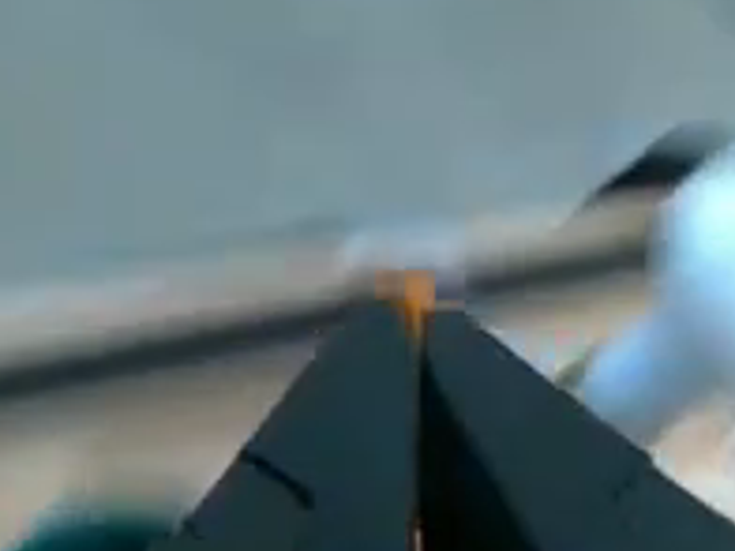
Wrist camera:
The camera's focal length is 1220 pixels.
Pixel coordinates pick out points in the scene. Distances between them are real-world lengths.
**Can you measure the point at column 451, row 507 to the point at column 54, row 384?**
34.0 cm

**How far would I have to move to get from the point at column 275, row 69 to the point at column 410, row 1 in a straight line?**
44.2 cm

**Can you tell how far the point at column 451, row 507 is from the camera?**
8.7 cm

